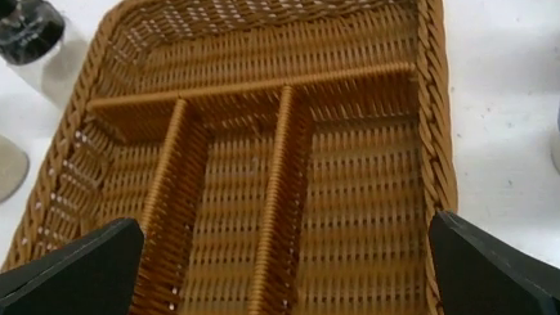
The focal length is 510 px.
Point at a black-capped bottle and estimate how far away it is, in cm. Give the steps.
Location: (34, 37)
Edge pixels: (6, 60), (55, 11)
Apparent size = √((55 - 6)² + (60 - 11)²) = 69 px
True size ≈ 5.5 cm
Distance from the camera = focal length × true size / apparent size = 510 × 5.5 / 69 = 40.7 cm
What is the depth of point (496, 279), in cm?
9.7
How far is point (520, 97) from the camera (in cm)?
35.2
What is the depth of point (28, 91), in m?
0.536
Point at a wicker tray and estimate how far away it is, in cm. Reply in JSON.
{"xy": [256, 112], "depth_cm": 37.3}
